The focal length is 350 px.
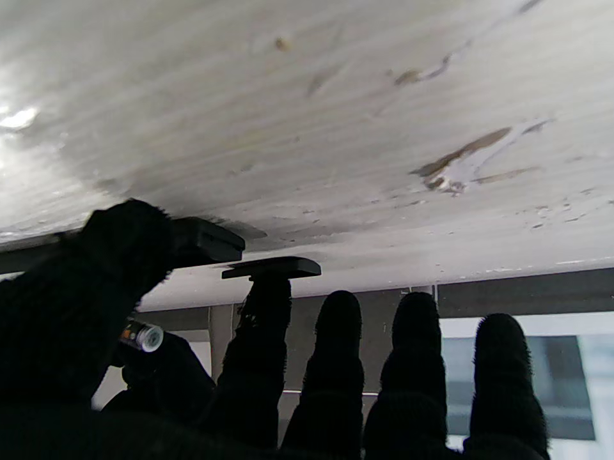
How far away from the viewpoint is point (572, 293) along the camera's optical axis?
458 millimetres

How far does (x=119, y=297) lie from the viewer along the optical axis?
6.5 cm

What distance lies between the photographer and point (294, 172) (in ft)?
0.31

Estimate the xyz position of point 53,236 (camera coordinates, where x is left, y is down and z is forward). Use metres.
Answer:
(0.101, 0.003, 0.137)

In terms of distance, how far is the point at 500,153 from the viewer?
0.294 ft

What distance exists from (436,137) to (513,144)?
22 millimetres

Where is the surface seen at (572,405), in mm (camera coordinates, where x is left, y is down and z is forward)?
(-337, 223, 438)

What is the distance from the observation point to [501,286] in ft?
1.62

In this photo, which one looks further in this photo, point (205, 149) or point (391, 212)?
point (391, 212)

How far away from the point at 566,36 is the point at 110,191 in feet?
0.35

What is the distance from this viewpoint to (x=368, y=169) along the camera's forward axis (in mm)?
95

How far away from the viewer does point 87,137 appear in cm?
7.1

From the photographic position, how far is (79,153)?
77 mm

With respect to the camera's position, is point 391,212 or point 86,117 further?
point 391,212

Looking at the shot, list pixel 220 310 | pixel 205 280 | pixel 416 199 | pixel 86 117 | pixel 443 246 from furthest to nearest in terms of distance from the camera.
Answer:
pixel 220 310
pixel 205 280
pixel 443 246
pixel 416 199
pixel 86 117

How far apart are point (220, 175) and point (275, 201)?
2.6cm

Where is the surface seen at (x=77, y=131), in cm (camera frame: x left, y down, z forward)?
(4.6, -2.0, 6.9)

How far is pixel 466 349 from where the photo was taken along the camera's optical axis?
0.50 metres

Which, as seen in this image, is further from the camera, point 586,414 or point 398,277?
point 586,414

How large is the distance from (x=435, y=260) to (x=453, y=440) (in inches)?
14.65

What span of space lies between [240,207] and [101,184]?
4.1 cm

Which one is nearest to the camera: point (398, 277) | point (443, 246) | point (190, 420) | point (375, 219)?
point (375, 219)

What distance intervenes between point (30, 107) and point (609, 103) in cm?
11.0
